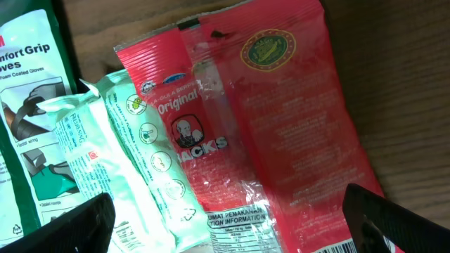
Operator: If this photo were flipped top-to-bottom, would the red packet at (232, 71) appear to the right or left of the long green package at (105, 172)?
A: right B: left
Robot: A
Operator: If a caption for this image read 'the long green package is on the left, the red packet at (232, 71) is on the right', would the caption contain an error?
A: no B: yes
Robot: A
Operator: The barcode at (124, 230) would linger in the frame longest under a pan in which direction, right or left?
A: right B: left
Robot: B
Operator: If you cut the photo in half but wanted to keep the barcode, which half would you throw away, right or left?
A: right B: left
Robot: A
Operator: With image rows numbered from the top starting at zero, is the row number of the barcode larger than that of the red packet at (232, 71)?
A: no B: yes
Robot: B
